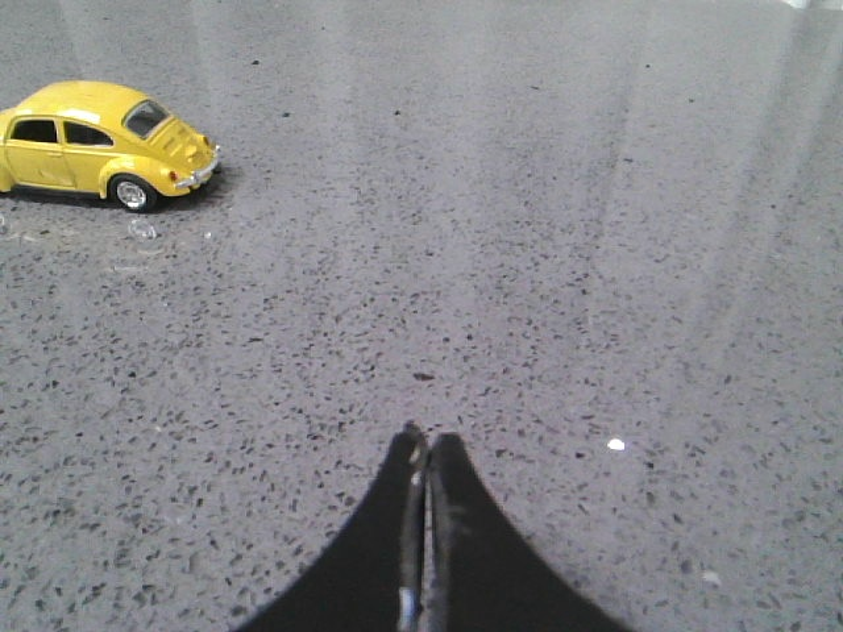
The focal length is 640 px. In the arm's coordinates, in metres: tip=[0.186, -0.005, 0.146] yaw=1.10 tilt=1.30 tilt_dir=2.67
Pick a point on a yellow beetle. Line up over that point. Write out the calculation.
Yellow beetle: pixel (88, 137)
Going straight down, the gripper lands at: (431, 591)
Gap right in the picture ≈ -0.128 m
Gap up in the picture ≈ 0.167 m
Picture right, in the arm's axes = (cos(yaw), sin(yaw)) = (cos(1.10), sin(1.10)) = (0.454, 0.891)
Picture up, in the arm's axes = (-sin(yaw), cos(yaw)) = (-0.891, 0.454)
Move = gap right · picture right + gap up · picture up = -0.128 · (0.454, 0.891) + 0.167 · (-0.891, 0.454) = (-0.207, -0.038) m
Goal = tip + move = (0.186, -0.005) + (-0.207, -0.038) = (-0.021, -0.043) m
Length of the move = √((-0.207)² + (-0.038)²) = 0.210 m
Lined up before moving (within 0.02 m)? 0.210 ≥ 0.02, so no
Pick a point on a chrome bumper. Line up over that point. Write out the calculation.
Chrome bumper: pixel (200, 177)
Going straight down, the gripper lands at: (431, 591)
Gap right in the picture ≈ -0.091 m
Gap up in the picture ≈ 0.172 m
Picture right, in the arm's axes = (cos(yaw), sin(yaw)) = (cos(1.10), sin(1.10)) = (0.454, 0.891)
Picture up, in the arm's axes = (-sin(yaw), cos(yaw)) = (-0.891, 0.454)
Move = gap right · picture right + gap up · picture up = -0.091 · (0.454, 0.891) + 0.172 · (-0.891, 0.454) = (-0.195, -0.003) m
Goal = tip + move = (0.186, -0.005) + (-0.195, -0.003) = (-0.009, -0.008) m
Length of the move = √((-0.195)² + (-0.003)²) = 0.195 m
Lined up before moving (within 0.02 m)? 0.195 ≥ 0.02, so no
